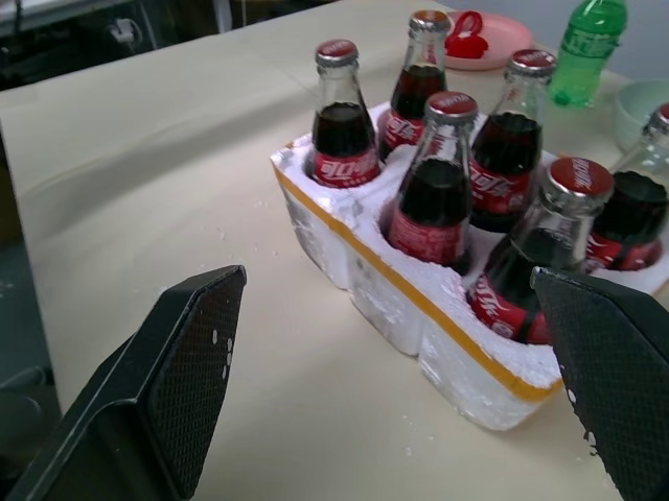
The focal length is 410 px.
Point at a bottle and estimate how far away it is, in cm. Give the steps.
Position in the image: (509, 140)
Endpoints: (479, 133), (542, 146)
Size in pixels = √((542 - 479)² + (146 - 133)²) = 64 px
Real size ≈ 4.2 cm
Depth = focal length · real size / size in pixels = 410 · 4.2 / 64 = 26.9 cm
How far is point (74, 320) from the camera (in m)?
0.360
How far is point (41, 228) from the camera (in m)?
0.438
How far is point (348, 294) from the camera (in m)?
0.338
